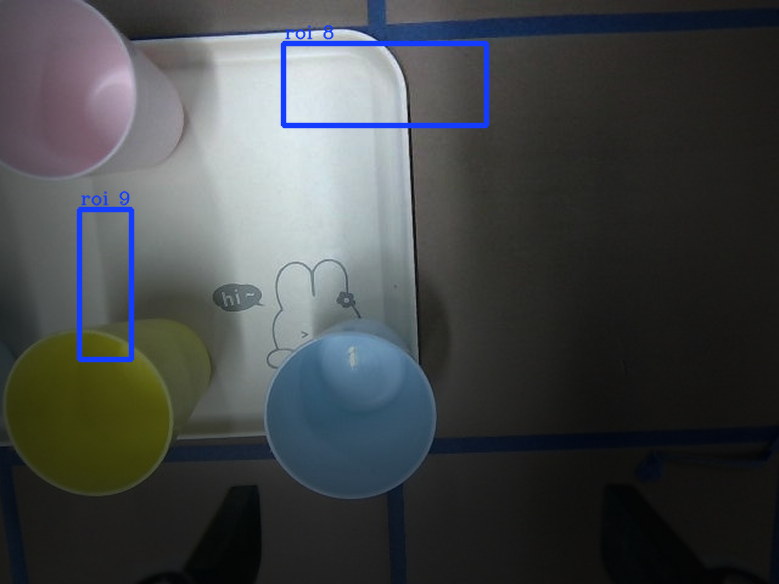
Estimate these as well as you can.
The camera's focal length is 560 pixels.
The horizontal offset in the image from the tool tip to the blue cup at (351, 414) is 3.8cm to the left.
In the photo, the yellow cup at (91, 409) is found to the left of the gripper.
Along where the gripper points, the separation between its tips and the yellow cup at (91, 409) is 13.5cm.
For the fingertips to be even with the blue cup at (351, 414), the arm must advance 16.6cm.
